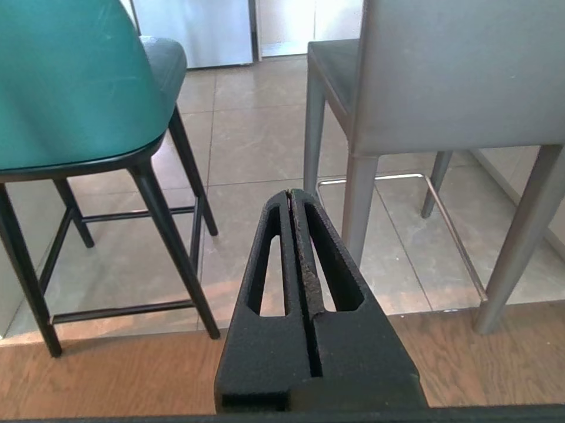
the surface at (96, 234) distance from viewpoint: 1.24 metres
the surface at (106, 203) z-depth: 1.36 metres
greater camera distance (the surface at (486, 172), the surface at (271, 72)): the surface at (271, 72)
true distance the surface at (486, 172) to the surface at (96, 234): 1.43 metres
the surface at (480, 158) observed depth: 1.44 metres
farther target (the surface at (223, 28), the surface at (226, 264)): the surface at (223, 28)
